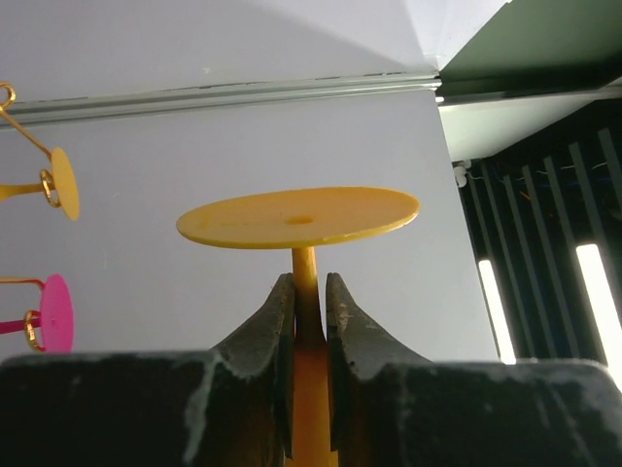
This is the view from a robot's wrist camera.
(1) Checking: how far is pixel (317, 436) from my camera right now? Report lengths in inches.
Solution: 4.5 inches.
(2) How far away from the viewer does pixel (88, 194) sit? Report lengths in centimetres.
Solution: 65.2 centimetres.
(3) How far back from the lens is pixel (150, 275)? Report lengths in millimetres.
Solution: 652 millimetres.
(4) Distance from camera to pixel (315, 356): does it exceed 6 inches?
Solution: No.
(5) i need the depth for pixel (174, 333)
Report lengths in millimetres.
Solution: 645 millimetres.
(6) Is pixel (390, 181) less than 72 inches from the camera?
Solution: Yes.
